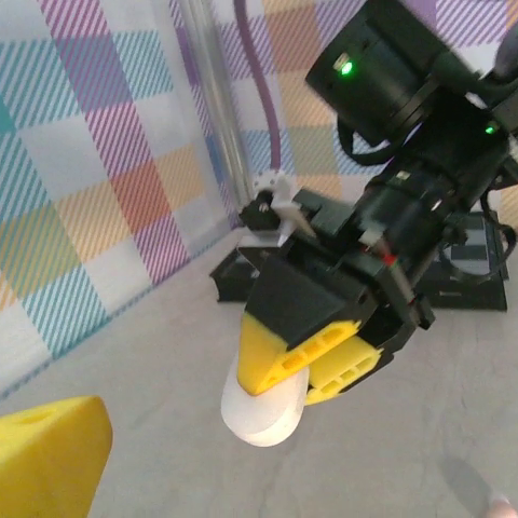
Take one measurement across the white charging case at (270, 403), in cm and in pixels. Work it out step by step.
True size: about 4.2 cm
Endpoints: (223, 395), (302, 410)
Size in pixels = sqrt((302 - 223)^2 + (410 - 395)^2) = 80 px
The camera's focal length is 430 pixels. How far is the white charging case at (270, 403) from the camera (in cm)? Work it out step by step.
Distance = focal length * true size / size in pixels = 430 * 4.2 / 80 = 22.6 cm
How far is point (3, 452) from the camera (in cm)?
6.7
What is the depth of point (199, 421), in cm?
38.6
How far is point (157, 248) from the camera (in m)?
0.672
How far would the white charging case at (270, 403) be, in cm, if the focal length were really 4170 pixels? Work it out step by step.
Distance = focal length * true size / size in pixels = 4170 * 4.2 / 80 = 218.9 cm
